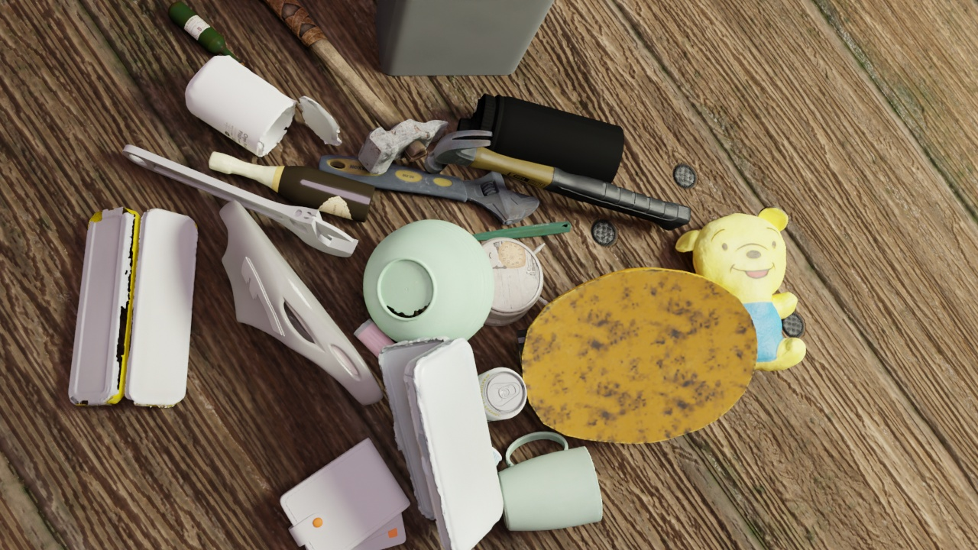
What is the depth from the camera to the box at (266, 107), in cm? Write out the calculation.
Edges: (197, 71), (338, 145)
True span across the line of sight ≈ 18.1 cm
Span in pixels = √((338 − 197)² + (145 − 71)²) = 159 px
Focal length ≈ 700 px
Distance from the camera = focal length × true span ÷ span in pixels = 700 × 18.1 ÷ 159 = 79.7 cm
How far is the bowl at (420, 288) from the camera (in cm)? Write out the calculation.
Edges: (362, 281), (494, 281)
True span across the line of sight ≈ 14.3 cm
Span in pixels = 494 − 362 = 132 px
Distance from the camera = focal length × true span ÷ span in pixels = 700 × 14.3 ÷ 132 = 75.8 cm
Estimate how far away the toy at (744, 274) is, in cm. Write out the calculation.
Edges: (736, 213), (756, 370)
True span across the line of sight ≈ 20.3 cm
Span in pixels = √((756 − 736)² + (370 − 213)²) = 158 px
Distance from the camera = focal length × true span ÷ span in pixels = 700 × 20.3 ÷ 158 = 89.9 cm
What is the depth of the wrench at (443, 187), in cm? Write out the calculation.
Edges: (321, 155), (531, 214)
True span across the line of sight ≈ 26.7 cm
Span in pixels = √((531 − 321)² + (214 − 155)²) = 218 px
Distance from the camera = focal length × true span ÷ span in pixels = 700 × 26.7 ÷ 218 = 85.7 cm
